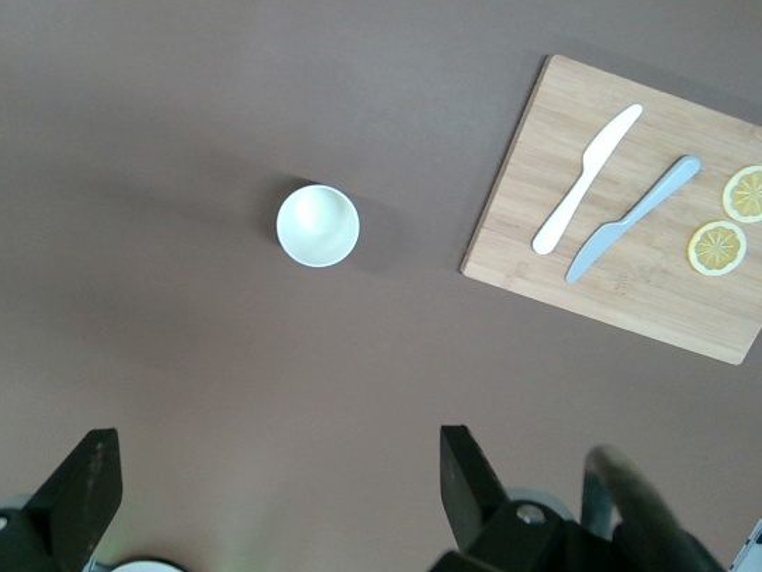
Q1. Does the direction the gripper faces take it within 20mm of the cup at (317, 219)?
A1. no

Q2. depth from camera for the cup at (317, 219)
No need to be exact.
A2. 578mm

